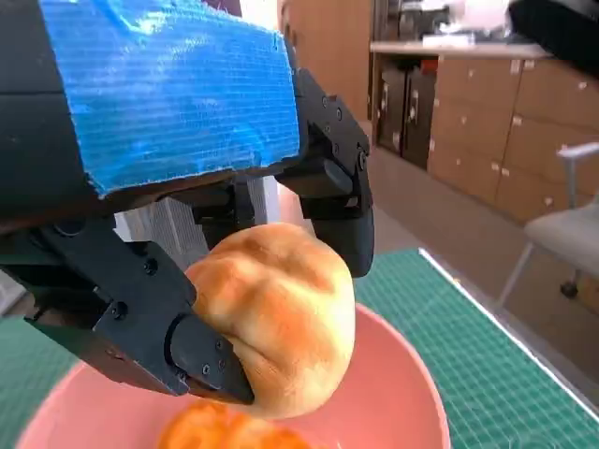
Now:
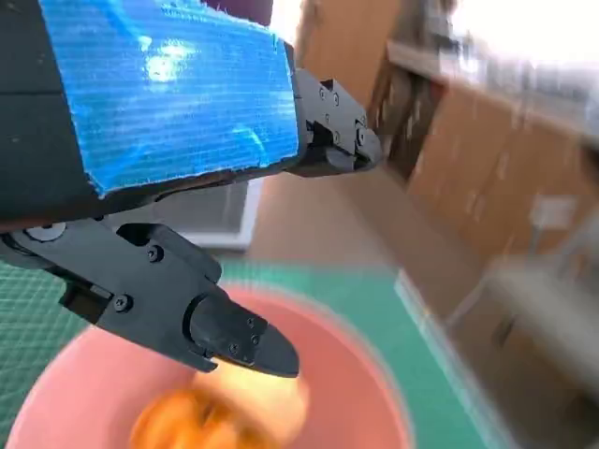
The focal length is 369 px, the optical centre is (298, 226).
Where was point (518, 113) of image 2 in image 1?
[517, 54]
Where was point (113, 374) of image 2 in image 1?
[113, 405]
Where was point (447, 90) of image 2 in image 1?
[437, 58]
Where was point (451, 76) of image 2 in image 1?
[437, 46]
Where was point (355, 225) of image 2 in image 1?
[384, 218]
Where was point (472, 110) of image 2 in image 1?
[468, 70]
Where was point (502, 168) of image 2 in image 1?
[517, 117]
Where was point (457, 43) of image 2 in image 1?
[433, 11]
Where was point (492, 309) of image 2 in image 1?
[552, 262]
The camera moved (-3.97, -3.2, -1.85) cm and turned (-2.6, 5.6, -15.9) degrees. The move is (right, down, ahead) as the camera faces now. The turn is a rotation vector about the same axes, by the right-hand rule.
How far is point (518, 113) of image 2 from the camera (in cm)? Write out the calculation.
Match in image 1: (517, 54)
Lens distortion: small
With the camera's turn undone = (517, 54) rotated by (2.6, -5.6, 15.9) degrees = (513, 104)
Shift in y = 104 - 113 = -9 px, too small to triangulate
Estimated depth ≈ 191.6 cm
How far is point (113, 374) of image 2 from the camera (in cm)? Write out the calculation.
Match in image 1: (113, 405)
Lens distortion: small
With the camera's turn undone = (113, 405) rotated by (2.6, -5.6, 15.9) degrees = (27, 331)
Shift in x = 27 - 113 = -86 px
Pixels from centre = 27 - 298 = -271 px
Depth = (focal length · move right - pixels from centre · move ahead) / shift = (369 · (-3.97) - (-271) · (-1.85)) / (-86) = (-1464.93 - 501.35) / (-86) = -1966.28 / (-86) = 22.9 cm
